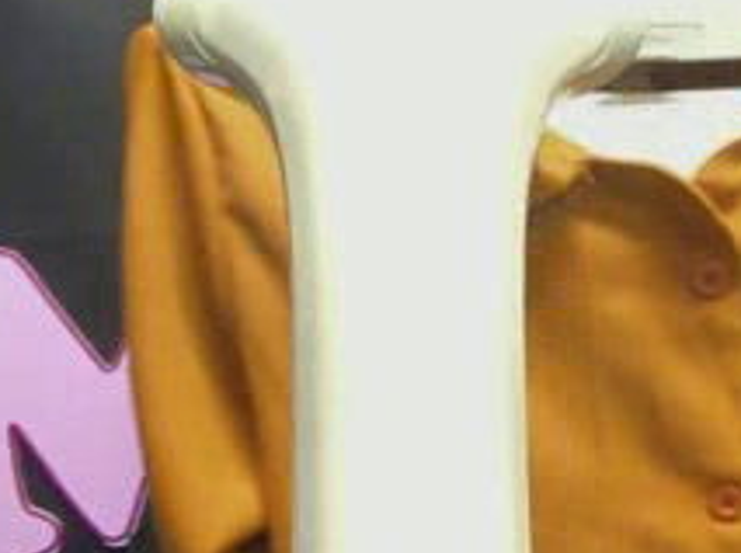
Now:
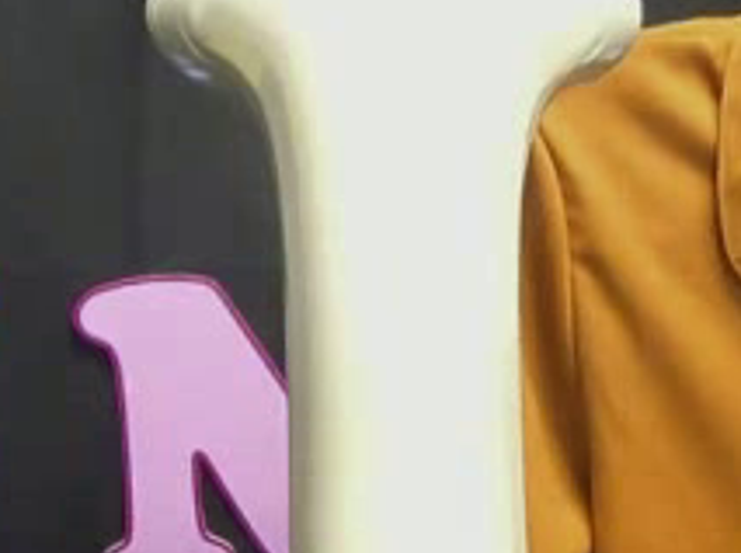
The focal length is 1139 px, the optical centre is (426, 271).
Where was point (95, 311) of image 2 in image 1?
out of view
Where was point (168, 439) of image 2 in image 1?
out of view
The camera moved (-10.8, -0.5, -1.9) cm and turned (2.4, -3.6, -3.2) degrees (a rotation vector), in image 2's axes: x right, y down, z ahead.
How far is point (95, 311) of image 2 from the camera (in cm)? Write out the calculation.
Same point in image 1: out of view, so can't triangulate
Depth by eye ~ 91.8 cm
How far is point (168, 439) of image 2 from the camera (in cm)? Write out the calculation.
Same point in image 1: out of view, so can't triangulate
Depth by eye ~ 92.8 cm
